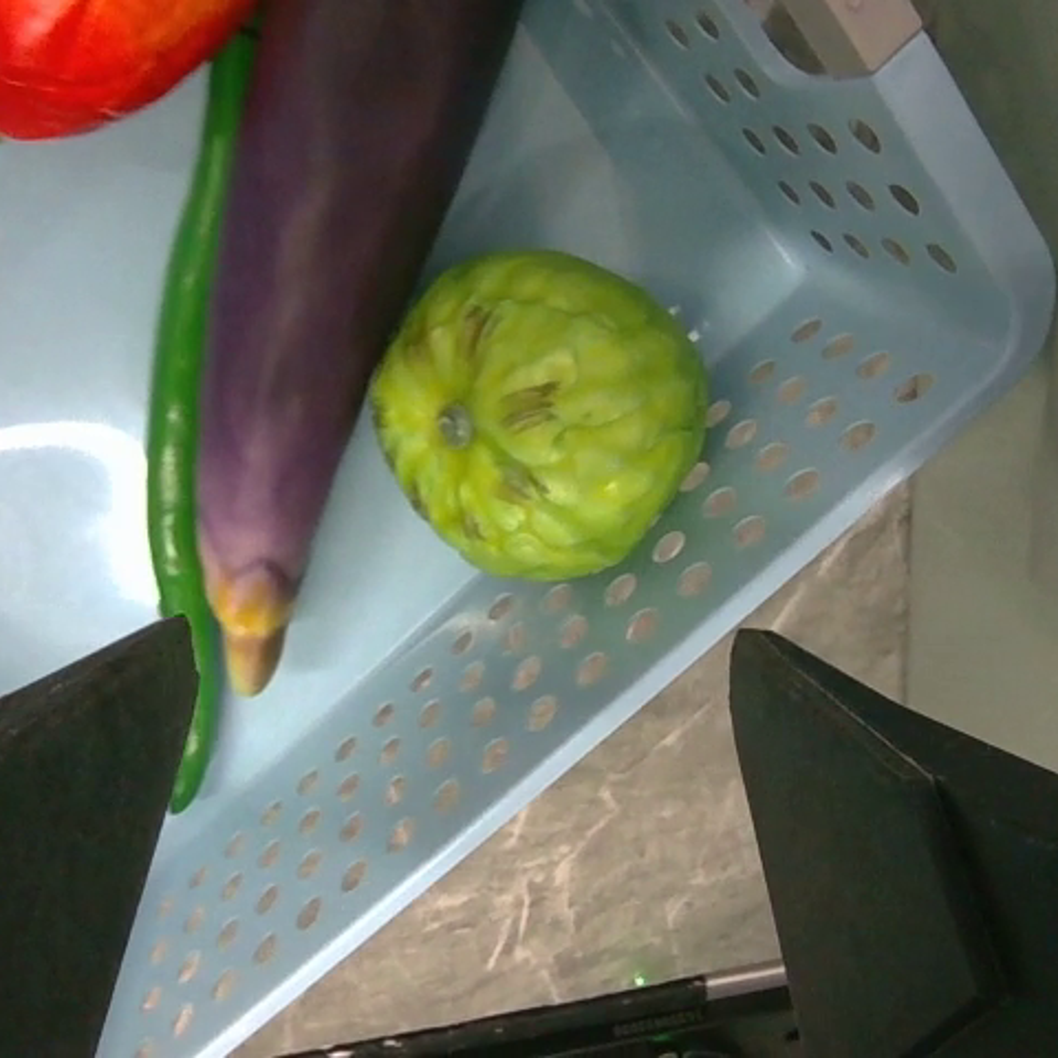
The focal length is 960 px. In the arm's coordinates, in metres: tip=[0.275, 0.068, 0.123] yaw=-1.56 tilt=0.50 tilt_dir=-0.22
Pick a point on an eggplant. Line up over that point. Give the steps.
Eggplant: at (375, 76)
Going straight down, the gripper lands at: (439, 509)
Error right in the image ≈ -0.009 m
Error up in the image ≈ 0.084 m
Image right, in the arm's axes = (cos(yaw), sin(yaw)) = (cos(-1.56), sin(-1.56)) = (0.011, -1.000)
Image up, in the arm's axes = (-sin(yaw), cos(yaw)) = (1.000, 0.011)
Move = error right * image right + error up * image up = -0.009 * (0.011, -1.000) + 0.084 * (1.000, 0.011) = (0.084, 0.010) m
New position = tip + move = (0.275, 0.068) + (0.084, 0.010) = (0.359, 0.078) m
Distance to move = sqrt(0.084^2 + 0.010^2) = 0.085 m
Lined up to begin with (within 0.02 m)? 0.085 >= 0.02, so no
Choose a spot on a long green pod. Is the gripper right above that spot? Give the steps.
Long green pod: at (192, 247)
Going straight down, the gripper lands at: (439, 509)
Error right in the image ≈ -0.052 m
Error up in the image ≈ 0.051 m
Image right, in the arm's axes = (cos(yaw), sin(yaw)) = (cos(-1.56), sin(-1.56)) = (0.011, -1.000)
Image up, in the arm's axes = (-sin(yaw), cos(yaw)) = (1.000, 0.011)
Move = error right * image right + error up * image up = -0.052 * (0.011, -1.000) + 0.051 * (1.000, 0.011) = (0.050, 0.053) m
New position = tip + move = (0.275, 0.068) + (0.050, 0.053) = (0.325, 0.121) m
Distance to move = sqrt(0.050^2 + 0.053^2) = 0.073 m
Lined up (within 0.02 m)? 0.073 >= 0.02, so no
